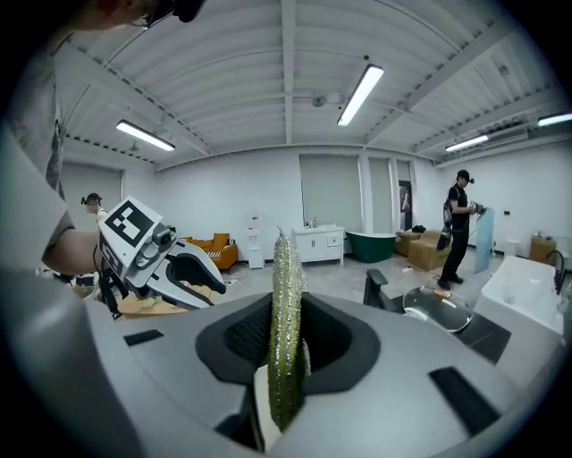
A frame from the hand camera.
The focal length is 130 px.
lens-to-spot at pixel (261,278) distance:
2.5 metres
the spot at pixel (261,278) / the spot at pixel (190,304) distance:
2.5 metres
depth at the spot at pixel (398,152):
2.9 metres
the spot at pixel (190,304)-the spot at pixel (249,186) closer to camera:
the spot at pixel (190,304)
the spot at pixel (243,227) distance from viewpoint:
3.1 metres
